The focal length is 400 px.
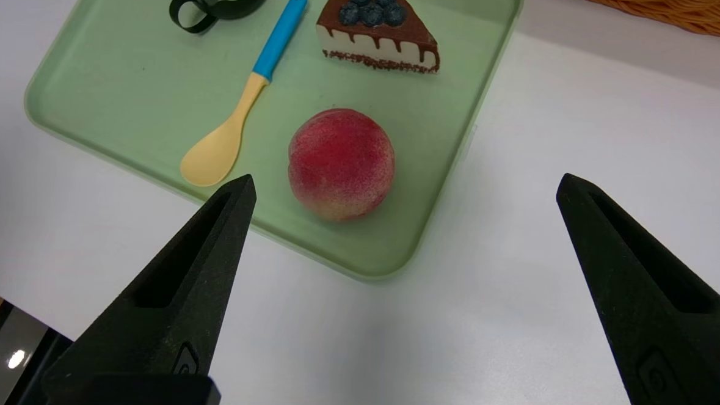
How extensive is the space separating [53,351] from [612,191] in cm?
57.8

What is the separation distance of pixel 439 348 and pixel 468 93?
19.0cm

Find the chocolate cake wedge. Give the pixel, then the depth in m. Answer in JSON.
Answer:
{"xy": [376, 33], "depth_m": 0.279}

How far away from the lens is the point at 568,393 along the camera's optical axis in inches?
9.93

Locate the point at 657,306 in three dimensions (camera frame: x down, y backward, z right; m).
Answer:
(0.019, -0.070, 0.055)

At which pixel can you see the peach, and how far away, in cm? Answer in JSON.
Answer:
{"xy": [342, 163], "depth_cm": 23.7}

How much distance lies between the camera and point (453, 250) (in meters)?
0.284

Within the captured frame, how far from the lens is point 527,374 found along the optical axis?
259mm

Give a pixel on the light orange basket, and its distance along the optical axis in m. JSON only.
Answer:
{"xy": [666, 9], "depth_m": 0.278}

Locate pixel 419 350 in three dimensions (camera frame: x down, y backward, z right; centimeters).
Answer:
(10.3, -27.4, 4.1)

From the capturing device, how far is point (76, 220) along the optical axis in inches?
13.52

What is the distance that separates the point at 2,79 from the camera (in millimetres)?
389

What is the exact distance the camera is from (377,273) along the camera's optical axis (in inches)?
11.36

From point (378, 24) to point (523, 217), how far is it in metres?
0.172

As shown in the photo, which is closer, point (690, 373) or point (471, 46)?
point (690, 373)

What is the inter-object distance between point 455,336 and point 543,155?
5.71 inches

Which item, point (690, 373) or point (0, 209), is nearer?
point (690, 373)

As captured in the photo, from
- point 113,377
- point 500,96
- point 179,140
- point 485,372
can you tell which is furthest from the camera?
point 179,140

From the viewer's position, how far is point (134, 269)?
325 mm

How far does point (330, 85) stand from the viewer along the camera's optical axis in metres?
0.326

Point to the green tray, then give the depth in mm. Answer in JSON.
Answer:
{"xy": [129, 103], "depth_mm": 356}
